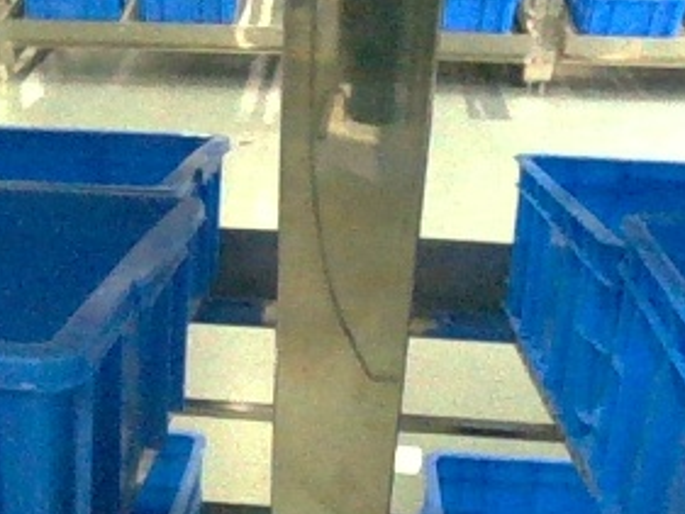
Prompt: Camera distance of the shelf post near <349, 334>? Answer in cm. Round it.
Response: about 29 centimetres

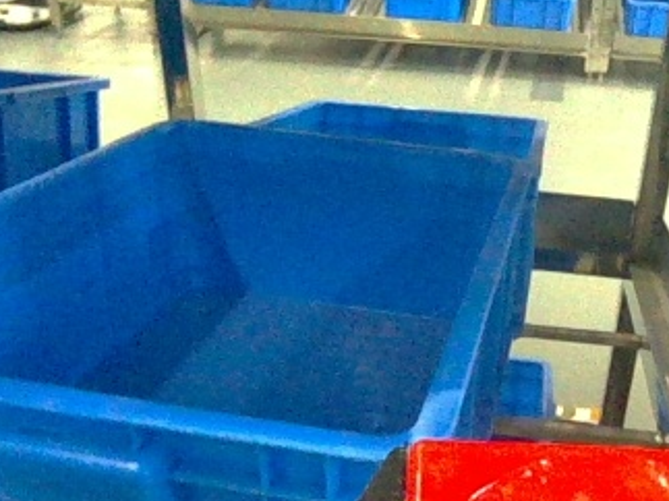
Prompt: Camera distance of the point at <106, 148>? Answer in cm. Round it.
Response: about 66 centimetres

